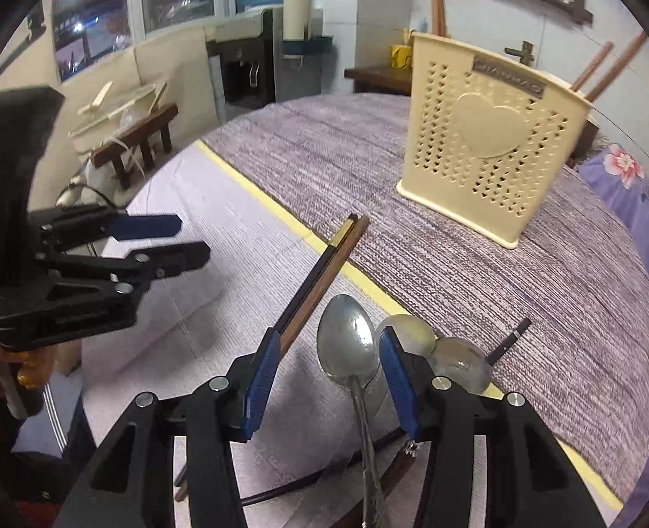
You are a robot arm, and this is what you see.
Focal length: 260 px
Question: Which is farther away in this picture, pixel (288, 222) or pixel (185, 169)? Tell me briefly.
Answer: Of pixel (288, 222) and pixel (185, 169), the more distant from the viewpoint is pixel (185, 169).

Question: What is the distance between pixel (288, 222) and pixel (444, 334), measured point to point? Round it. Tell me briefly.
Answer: The 3D distance between pixel (288, 222) and pixel (444, 334) comes to 0.15 m.

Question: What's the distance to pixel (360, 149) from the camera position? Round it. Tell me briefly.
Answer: Measured from the camera, pixel (360, 149) is 0.30 m away.

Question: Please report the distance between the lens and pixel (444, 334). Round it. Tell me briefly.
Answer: The estimated depth of pixel (444, 334) from the camera is 0.16 m.

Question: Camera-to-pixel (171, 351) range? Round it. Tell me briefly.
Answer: Relative to the camera, pixel (171, 351) sits at a depth of 0.15 m.

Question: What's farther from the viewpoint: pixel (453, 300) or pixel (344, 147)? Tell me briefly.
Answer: Of pixel (453, 300) and pixel (344, 147), the camera is farther from pixel (344, 147).

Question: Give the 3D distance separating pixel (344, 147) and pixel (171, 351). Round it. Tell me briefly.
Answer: In the real scene, pixel (344, 147) and pixel (171, 351) are separated by 0.29 m, point to point.

